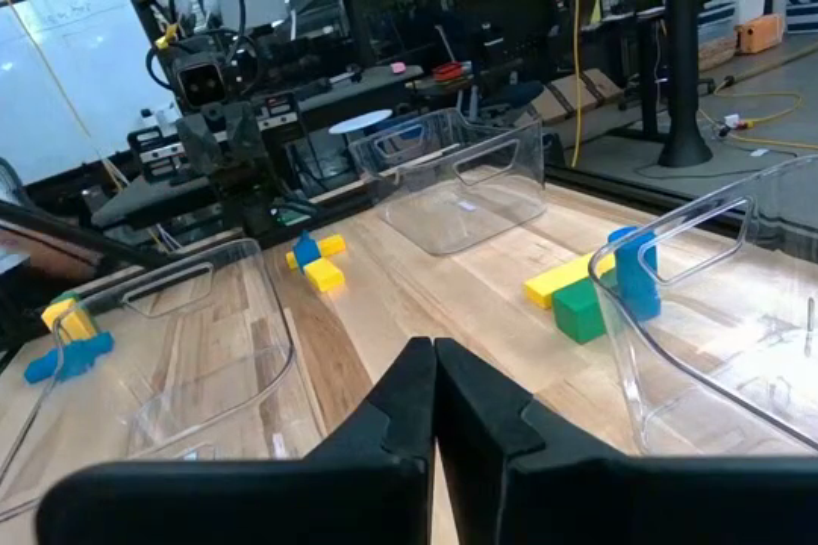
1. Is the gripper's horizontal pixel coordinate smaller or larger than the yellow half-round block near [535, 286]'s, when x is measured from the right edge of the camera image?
larger
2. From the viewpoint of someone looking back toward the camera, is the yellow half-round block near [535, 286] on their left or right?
left
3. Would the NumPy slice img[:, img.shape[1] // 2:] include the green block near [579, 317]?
yes
